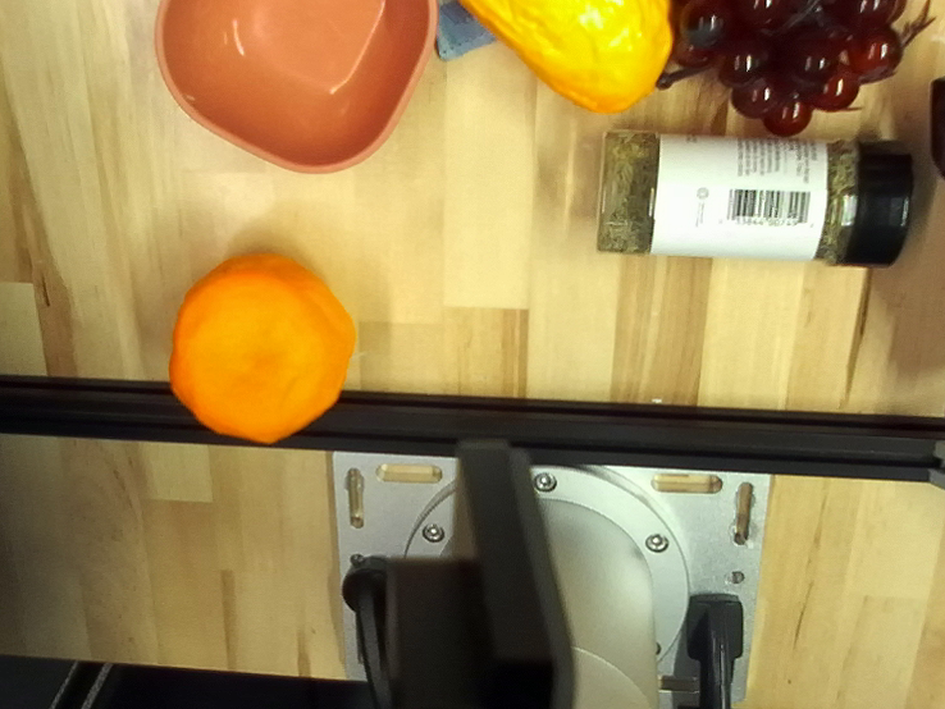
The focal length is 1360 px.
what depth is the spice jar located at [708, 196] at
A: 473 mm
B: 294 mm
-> A
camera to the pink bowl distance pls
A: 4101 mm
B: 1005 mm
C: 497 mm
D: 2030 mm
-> C
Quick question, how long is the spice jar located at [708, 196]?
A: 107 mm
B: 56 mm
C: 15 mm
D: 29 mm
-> A
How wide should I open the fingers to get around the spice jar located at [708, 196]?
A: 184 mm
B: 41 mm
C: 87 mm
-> B
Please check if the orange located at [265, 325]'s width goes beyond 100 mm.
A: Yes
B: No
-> B
